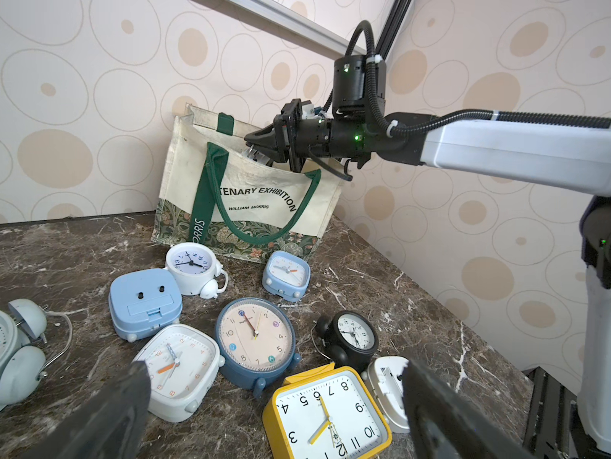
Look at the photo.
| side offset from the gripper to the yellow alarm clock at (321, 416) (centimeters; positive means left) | -5.8 |
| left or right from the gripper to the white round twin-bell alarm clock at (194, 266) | left |
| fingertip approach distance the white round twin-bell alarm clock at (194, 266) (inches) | 12.5 |
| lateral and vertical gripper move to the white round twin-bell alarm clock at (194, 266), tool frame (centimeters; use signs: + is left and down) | [14.6, 17.3] |
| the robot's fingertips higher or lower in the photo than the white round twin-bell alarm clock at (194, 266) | lower |
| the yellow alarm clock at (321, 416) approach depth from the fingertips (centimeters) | 12.9 |
